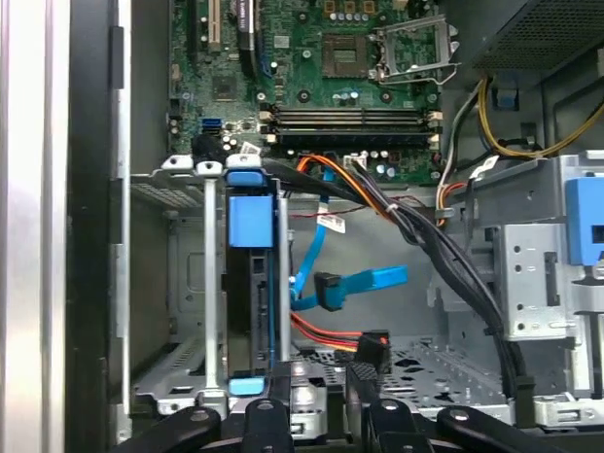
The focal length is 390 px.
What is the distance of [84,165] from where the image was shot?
0.18 metres

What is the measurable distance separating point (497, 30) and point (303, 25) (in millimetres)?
164

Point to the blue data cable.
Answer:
(362, 283)

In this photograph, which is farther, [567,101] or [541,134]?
[541,134]

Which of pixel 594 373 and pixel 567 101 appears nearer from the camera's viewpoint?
pixel 594 373

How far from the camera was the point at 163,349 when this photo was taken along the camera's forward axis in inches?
12.18

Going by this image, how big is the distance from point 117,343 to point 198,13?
0.973ft

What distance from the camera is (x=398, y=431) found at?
98 millimetres

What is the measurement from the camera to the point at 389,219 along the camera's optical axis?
0.29m

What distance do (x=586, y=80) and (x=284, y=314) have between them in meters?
0.32

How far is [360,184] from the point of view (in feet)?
0.96

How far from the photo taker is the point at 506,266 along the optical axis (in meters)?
0.20

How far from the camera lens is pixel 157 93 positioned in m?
0.30

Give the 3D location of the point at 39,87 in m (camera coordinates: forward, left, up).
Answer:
(0.354, 0.245, 0.130)

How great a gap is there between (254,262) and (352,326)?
185 mm

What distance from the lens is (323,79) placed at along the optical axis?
0.35m

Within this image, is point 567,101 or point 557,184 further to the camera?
point 567,101

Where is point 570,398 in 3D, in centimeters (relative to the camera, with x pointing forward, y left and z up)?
(20.0, -14.0, -9.0)

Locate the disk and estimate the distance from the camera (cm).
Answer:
(253, 222), 19.8 cm
